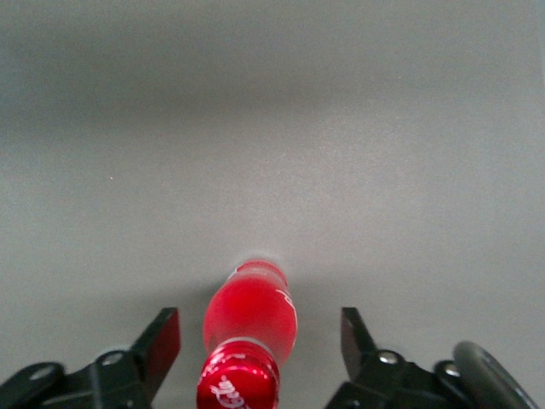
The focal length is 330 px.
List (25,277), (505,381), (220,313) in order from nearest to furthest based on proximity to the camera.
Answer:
(505,381), (220,313), (25,277)

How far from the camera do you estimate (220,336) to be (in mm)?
139

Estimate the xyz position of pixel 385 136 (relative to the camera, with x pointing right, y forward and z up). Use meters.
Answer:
(0.098, 0.294, 0.061)

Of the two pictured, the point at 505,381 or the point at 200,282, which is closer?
the point at 505,381

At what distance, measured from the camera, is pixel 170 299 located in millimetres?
279

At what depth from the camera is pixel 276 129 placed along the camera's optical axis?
0.950ft

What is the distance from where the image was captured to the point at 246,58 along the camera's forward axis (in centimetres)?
29.1

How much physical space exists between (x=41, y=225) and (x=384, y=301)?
0.303m

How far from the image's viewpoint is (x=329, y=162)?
29.1 cm

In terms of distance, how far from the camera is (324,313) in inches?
11.21

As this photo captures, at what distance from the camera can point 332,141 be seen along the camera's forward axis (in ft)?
0.957

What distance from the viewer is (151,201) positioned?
0.924ft

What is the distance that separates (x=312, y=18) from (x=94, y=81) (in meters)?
0.201

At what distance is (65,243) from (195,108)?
6.29 inches

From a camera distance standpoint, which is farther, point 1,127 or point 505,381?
point 1,127

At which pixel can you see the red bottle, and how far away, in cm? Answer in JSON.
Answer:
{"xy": [249, 327], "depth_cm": 13.8}

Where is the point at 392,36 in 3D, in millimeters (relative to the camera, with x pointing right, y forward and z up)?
(106, 298, 155)

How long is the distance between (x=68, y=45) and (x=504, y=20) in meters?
0.397
